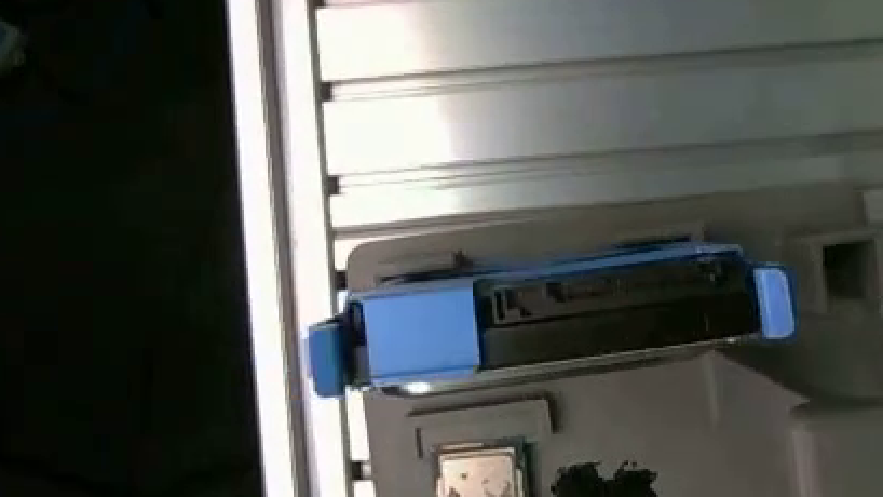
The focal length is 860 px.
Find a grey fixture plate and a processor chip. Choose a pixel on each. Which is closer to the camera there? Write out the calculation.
Grey fixture plate: pixel (802, 431), depth ≈ 21.4 cm
Processor chip: pixel (482, 487), depth ≈ 33.1 cm
Comparison: 21.4 < 33.1
Closer to the camera: grey fixture plate
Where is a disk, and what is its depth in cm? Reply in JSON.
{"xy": [553, 314], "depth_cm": 20.2}
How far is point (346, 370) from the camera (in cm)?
19.5
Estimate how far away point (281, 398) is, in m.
0.349
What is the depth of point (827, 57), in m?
0.362
